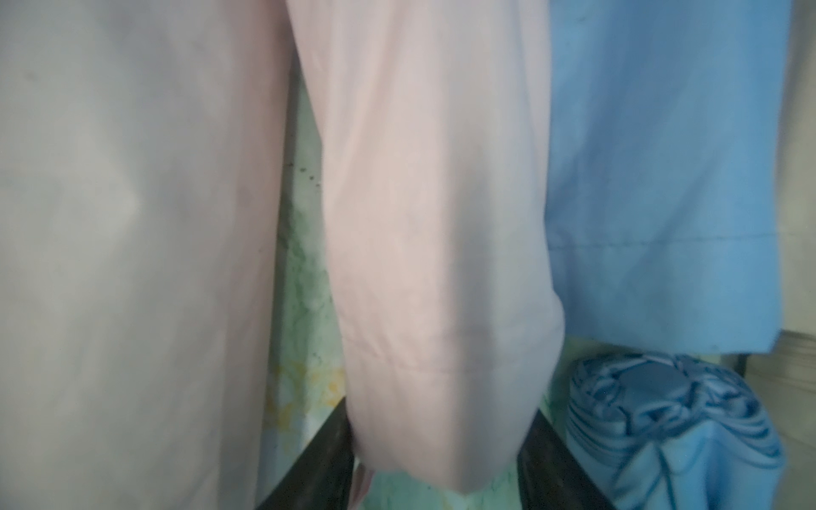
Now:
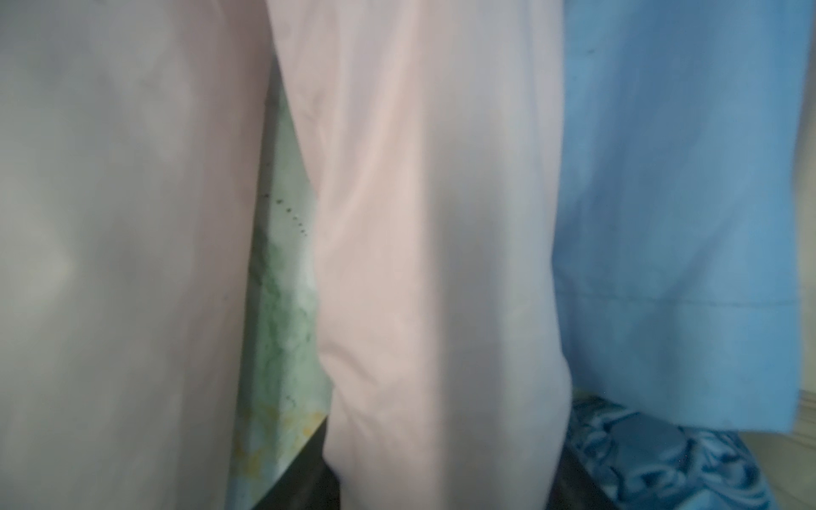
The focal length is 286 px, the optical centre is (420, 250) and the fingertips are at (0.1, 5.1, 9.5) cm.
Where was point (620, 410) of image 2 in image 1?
[628, 360]
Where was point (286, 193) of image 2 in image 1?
[308, 161]
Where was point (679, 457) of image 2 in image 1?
[684, 395]
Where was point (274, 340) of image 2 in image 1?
[300, 301]
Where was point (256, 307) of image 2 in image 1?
[283, 269]
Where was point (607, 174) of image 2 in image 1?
[602, 132]
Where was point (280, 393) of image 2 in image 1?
[307, 350]
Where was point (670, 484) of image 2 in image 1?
[675, 417]
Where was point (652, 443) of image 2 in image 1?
[658, 385]
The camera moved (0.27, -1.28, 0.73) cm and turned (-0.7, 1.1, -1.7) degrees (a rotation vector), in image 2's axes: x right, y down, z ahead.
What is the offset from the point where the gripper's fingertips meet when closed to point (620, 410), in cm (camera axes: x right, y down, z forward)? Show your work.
Same point in image 1: (628, 360)
Lens distortion: small
Without the rotation = (628, 360) rotated by (0.7, -1.1, 1.7) degrees = (616, 360)
Shift in y = 360 − 410 = -50 px
Pixels from centre = 360 − 250 = 110 px
Depth = (focal length × move down − pixels from centre × move ahead) ÷ shift = (286 × (-1.28) − 110 × 0.73) ÷ (-50) = (-366.08 − 80.3) ÷ (-50) = -446.38 ÷ (-50) = 8.9 cm
Right of the camera ≈ 6.2 cm
Down from the camera ≈ 4.7 cm
From the fingertips = (right, down, depth) − fingertips = (6.2, 4.7, 8.9) − (0.1, 5.1, 9.5) = (6.1, -0.4, -0.6) cm
Between the fingers? no
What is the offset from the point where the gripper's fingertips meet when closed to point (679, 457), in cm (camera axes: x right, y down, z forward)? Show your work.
Same point in image 1: (684, 395)
Lens distortion: small
Without the rotation = (684, 395) rotated by (0.7, -1.1, 1.7) degrees = (668, 396)
Shift in y = 396 − 457 = -61 px
Pixels from centre = 396 − 250 = 146 px
Depth = (focal length × move down − pixels from centre × move ahead) ÷ shift = (286 × (-1.28) − 146 × 0.73) ÷ (-61) = (-366.08 − 106.58) ÷ (-61) = -472.66 ÷ (-61) = 7.7 cm
Right of the camera ≈ 7.0 cm
Down from the camera ≈ 5.3 cm
From the fingertips = (right, down, depth) − fingertips = (7.0, 5.3, 7.7) − (0.1, 5.1, 9.5) = (6.9, 0.2, -1.8) cm
Between the fingers? no
